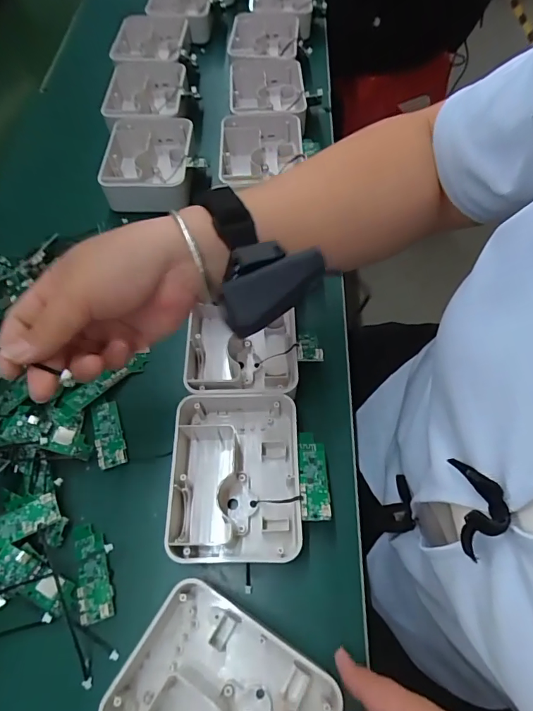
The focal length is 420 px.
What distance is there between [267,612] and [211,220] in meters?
0.290

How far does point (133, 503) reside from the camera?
358 mm

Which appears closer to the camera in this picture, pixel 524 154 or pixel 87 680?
pixel 524 154

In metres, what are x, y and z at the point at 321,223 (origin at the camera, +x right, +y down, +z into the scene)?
(0.039, -0.095, 0.306)

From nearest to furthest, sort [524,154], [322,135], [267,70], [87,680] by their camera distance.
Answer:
[524,154] → [87,680] → [267,70] → [322,135]

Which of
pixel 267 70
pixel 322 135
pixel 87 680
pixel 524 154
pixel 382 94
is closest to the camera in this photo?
pixel 524 154

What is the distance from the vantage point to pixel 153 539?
34.8 cm

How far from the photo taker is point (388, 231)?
326 mm

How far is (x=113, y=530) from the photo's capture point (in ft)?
1.144

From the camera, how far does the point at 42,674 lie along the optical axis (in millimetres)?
302

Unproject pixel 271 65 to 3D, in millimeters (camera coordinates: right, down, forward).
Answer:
(6, -400, 586)

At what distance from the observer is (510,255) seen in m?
0.230

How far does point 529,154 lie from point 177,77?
532mm

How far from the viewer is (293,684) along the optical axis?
287 mm

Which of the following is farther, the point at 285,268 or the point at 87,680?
the point at 87,680

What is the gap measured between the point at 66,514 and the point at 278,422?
191 millimetres

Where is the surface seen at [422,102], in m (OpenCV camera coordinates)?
(0.425, -0.688, 1.155)

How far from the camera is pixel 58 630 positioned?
1.002ft

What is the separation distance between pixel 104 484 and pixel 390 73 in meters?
1.164

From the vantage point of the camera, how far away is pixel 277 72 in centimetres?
59.7

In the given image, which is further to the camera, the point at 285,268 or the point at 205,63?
the point at 205,63

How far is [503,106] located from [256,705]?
414 millimetres

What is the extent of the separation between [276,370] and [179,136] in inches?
13.90
